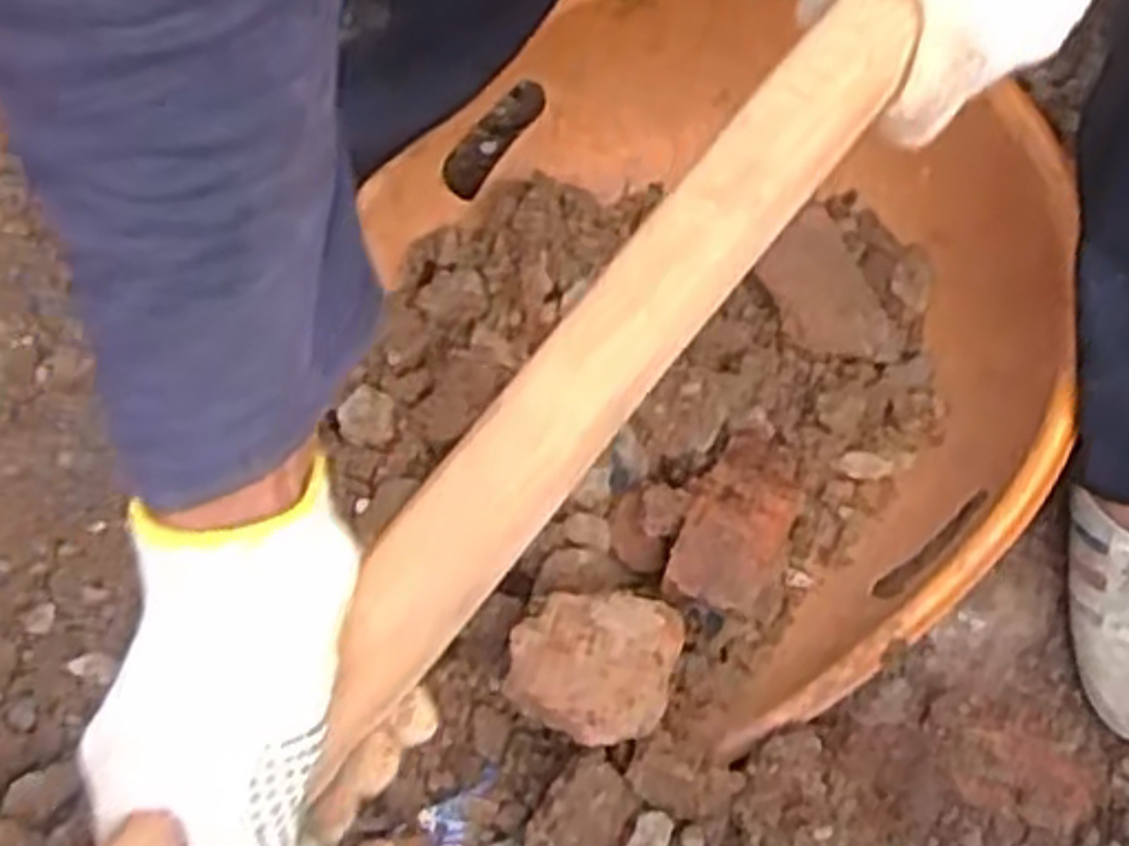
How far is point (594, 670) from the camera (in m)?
0.675
